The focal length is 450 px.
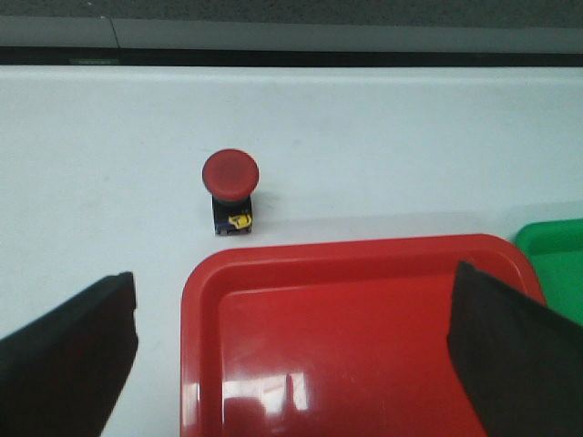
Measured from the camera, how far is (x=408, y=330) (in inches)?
13.39

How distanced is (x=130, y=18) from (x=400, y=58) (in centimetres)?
24.9

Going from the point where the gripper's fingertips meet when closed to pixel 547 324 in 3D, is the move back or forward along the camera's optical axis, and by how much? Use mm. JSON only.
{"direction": "back", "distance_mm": 32}

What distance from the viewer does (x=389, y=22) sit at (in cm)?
39.1

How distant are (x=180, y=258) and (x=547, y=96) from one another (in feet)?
1.31

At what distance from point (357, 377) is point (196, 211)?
175 millimetres

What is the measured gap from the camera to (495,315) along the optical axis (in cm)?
9.6

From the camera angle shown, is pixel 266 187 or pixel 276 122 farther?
pixel 276 122

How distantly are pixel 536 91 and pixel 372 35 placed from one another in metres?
0.19

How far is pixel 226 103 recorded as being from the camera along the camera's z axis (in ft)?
1.34

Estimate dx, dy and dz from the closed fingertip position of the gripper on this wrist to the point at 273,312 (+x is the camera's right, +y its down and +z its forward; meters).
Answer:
(-0.013, 0.050, 0.217)

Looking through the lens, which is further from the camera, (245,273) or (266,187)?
(266,187)

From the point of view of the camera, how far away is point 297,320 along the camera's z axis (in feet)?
1.09

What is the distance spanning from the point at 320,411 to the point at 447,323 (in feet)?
0.39

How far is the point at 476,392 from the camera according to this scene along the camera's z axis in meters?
0.11

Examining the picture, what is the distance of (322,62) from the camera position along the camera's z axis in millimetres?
435

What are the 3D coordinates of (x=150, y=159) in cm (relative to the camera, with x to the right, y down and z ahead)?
(-11.8, -3.4, 37.6)

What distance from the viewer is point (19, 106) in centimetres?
37.9

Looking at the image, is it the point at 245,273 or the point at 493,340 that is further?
the point at 245,273

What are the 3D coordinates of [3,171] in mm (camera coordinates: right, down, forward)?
(-226, -22, 354)

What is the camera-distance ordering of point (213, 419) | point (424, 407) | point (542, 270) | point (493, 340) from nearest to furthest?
point (493, 340)
point (213, 419)
point (424, 407)
point (542, 270)

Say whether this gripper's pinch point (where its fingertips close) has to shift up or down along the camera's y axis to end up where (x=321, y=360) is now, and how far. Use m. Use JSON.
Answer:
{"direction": "down", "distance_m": 0.082}

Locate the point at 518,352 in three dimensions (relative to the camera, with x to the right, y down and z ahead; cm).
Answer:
(4.4, 3.0, 8.8)

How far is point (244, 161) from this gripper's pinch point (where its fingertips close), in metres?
0.20

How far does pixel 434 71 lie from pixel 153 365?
1.215 feet

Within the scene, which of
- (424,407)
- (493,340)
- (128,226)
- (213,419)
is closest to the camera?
(493,340)

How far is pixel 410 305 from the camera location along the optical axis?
1.143 feet
